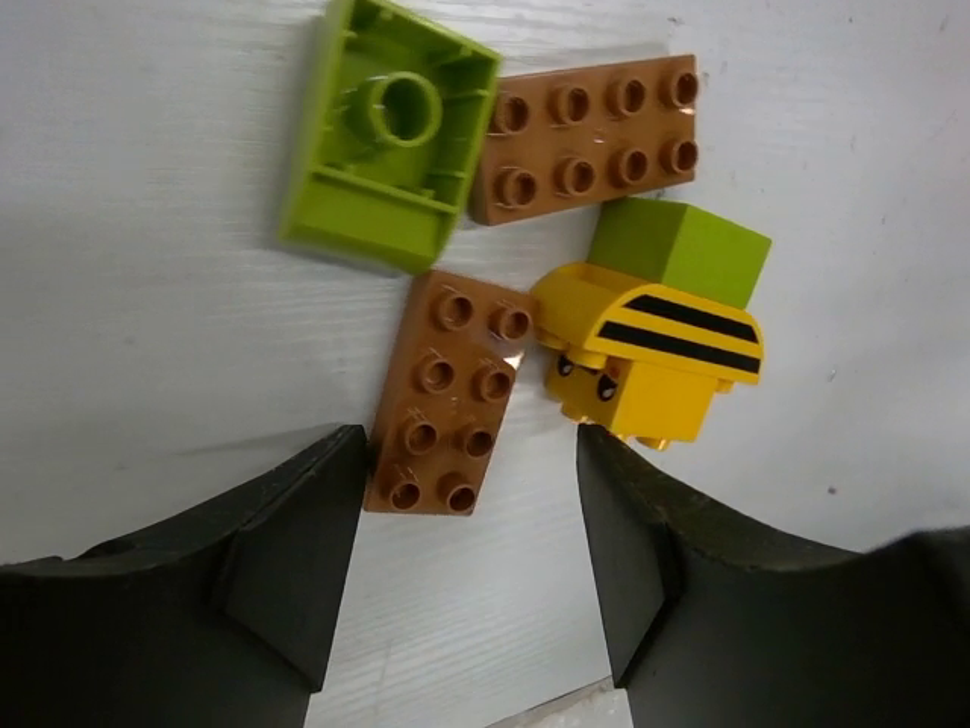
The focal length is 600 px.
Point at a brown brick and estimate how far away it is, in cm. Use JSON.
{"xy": [447, 392], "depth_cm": 14.7}
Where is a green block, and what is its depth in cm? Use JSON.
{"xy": [679, 251], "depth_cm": 13.9}
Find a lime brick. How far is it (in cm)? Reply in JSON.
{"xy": [387, 129], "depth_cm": 11.7}
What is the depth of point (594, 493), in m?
0.123
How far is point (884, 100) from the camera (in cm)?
19.6
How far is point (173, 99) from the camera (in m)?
0.112
